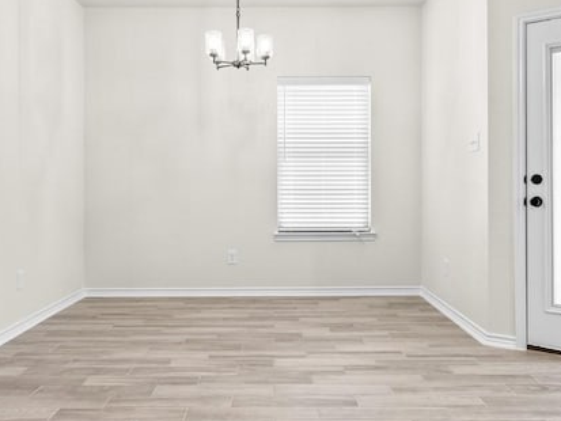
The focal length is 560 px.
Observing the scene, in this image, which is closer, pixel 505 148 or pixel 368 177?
pixel 505 148

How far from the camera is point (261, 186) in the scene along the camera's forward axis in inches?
214

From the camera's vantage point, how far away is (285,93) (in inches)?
212

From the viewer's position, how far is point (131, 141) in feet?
17.7

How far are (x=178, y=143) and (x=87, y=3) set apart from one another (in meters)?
1.57

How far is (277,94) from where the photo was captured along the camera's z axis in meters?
5.40

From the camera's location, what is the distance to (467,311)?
4.17 m

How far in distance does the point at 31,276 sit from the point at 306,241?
8.10 feet

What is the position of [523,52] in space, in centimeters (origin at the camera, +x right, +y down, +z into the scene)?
(158, -103, 359)

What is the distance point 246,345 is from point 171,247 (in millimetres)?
1961

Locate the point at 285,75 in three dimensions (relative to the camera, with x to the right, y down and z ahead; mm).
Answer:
(52, -1317, 5381)

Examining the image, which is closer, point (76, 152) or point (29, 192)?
point (29, 192)

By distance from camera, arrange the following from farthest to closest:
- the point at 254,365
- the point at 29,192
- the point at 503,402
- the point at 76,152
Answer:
the point at 76,152 > the point at 29,192 > the point at 254,365 > the point at 503,402

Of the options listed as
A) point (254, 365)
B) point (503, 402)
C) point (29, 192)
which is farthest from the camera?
point (29, 192)

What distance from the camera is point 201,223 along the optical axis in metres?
5.46

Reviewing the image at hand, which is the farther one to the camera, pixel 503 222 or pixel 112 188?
pixel 112 188

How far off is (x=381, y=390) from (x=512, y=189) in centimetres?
165

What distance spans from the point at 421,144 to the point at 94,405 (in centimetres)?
388

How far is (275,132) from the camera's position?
5.42 m

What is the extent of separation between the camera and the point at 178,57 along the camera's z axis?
17.6ft

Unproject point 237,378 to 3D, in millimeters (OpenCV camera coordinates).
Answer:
(-240, 923, 3123)

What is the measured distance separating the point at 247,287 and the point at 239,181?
40.7 inches

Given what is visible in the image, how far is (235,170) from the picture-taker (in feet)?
17.8
